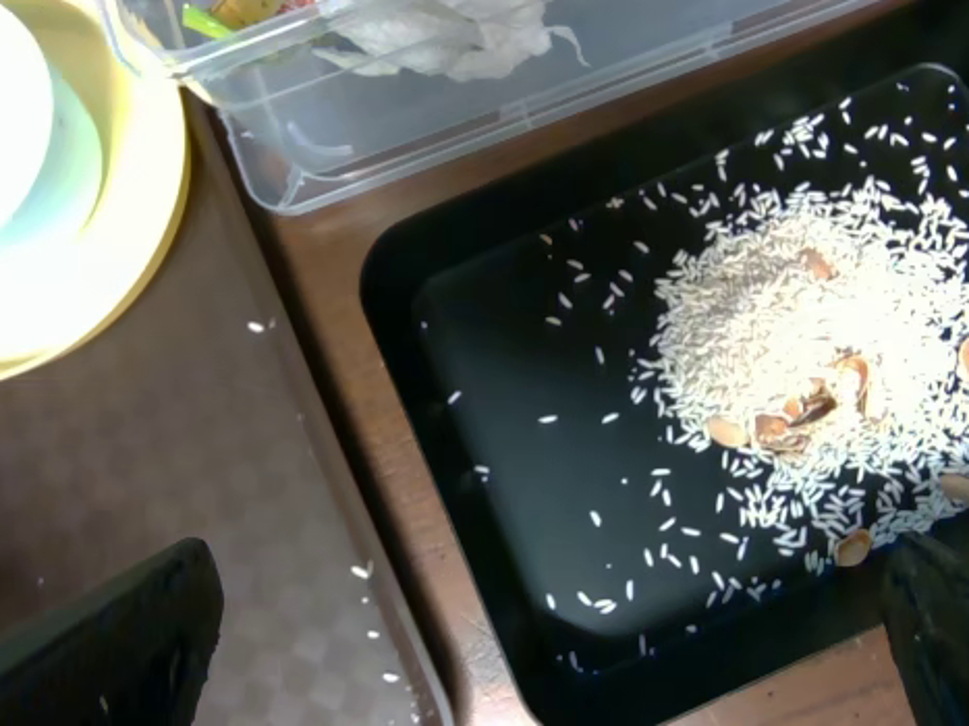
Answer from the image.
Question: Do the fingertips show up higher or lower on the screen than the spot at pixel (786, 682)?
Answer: higher

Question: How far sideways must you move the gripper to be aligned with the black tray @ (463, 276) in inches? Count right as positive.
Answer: -1.2

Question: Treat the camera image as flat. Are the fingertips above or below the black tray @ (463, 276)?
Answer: below

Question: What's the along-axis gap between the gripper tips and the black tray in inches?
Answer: 7.5

